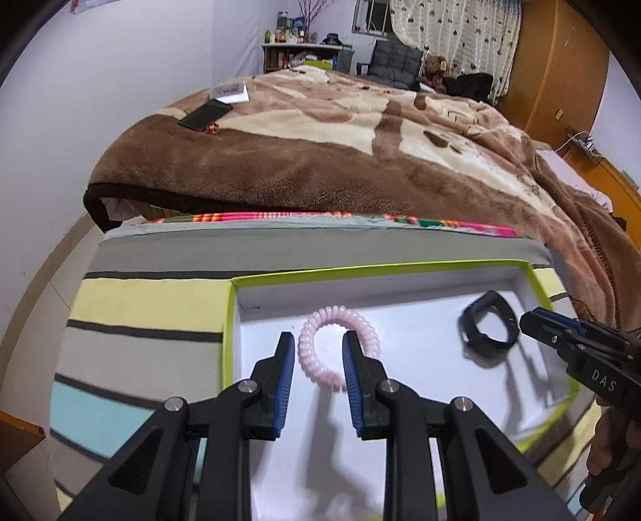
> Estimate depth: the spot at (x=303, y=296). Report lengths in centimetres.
16.3 centimetres
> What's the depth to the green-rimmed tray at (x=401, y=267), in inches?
6.5 inches
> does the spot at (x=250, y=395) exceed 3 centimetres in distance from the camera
yes
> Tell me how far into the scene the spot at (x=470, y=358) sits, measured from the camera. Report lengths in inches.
6.1 inches
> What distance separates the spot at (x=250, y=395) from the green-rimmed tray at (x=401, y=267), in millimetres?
131 millimetres
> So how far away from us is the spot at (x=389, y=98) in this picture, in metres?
0.774 metres
